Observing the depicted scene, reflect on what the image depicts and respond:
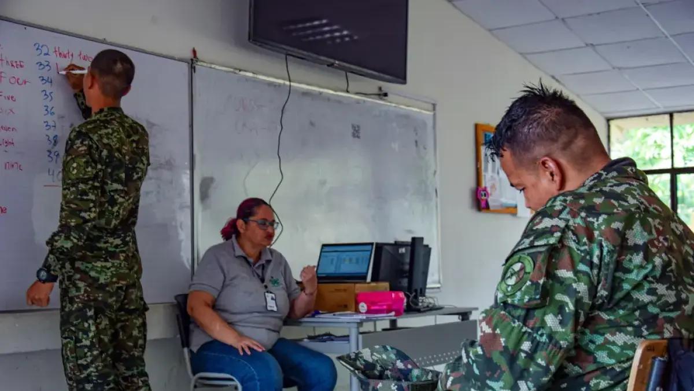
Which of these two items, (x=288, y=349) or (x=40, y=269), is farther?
(x=288, y=349)

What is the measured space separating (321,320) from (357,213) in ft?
4.32

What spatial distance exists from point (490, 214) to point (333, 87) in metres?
2.12

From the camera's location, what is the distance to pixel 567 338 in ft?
3.84

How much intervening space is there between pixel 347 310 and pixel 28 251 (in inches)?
54.6

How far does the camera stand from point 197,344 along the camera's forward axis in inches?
131

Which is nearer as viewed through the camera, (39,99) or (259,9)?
(39,99)

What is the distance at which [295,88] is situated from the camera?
4.25 meters

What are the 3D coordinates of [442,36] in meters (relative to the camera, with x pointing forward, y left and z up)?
(5.61, -0.67, 1.11)

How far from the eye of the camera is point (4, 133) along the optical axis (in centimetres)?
293

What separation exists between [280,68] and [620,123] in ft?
18.3

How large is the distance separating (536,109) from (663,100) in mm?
7169

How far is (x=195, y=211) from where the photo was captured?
3654 millimetres

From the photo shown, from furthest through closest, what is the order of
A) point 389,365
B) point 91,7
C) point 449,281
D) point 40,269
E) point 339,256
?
point 449,281
point 339,256
point 91,7
point 40,269
point 389,365

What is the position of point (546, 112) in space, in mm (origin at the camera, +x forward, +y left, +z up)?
(1421, -353, 146)

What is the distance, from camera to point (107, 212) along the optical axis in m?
2.70

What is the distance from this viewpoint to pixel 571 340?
117 cm

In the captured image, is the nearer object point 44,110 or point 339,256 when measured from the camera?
point 44,110

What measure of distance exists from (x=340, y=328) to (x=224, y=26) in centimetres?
183

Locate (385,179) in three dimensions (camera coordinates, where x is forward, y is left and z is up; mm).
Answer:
(4914, -235, 99)

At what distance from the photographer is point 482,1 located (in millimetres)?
5578

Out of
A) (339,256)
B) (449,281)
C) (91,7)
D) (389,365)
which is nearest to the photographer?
(389,365)

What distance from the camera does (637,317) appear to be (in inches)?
48.5
